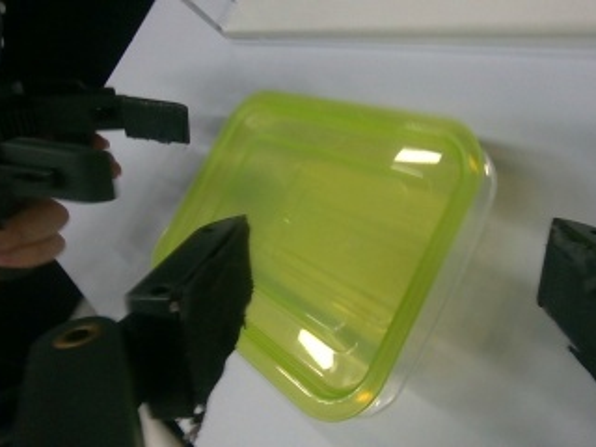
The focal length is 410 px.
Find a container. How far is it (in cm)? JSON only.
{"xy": [334, 243], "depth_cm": 21.5}
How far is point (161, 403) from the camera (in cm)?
7.0
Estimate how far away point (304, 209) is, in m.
0.235
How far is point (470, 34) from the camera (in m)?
0.203
